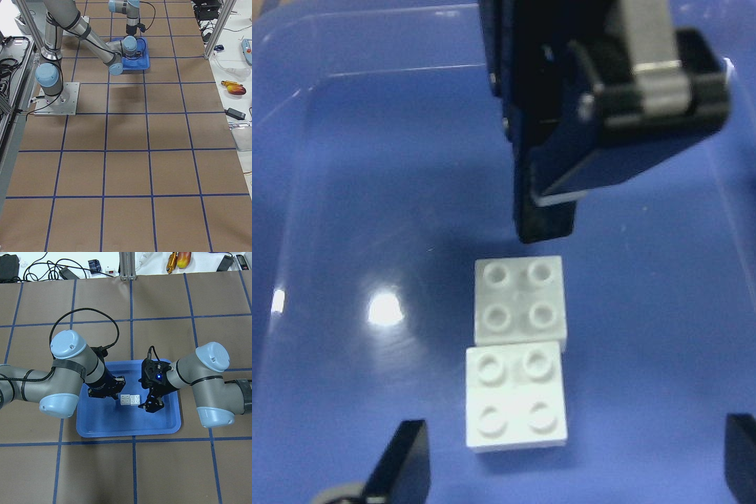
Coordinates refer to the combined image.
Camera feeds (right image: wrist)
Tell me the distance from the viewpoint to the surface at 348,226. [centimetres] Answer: 21.6 centimetres
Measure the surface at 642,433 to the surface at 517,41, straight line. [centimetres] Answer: 13.3 centimetres
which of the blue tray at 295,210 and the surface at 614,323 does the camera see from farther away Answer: the blue tray at 295,210
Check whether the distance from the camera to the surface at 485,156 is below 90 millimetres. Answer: no
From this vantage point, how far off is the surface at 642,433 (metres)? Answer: 0.169 metres
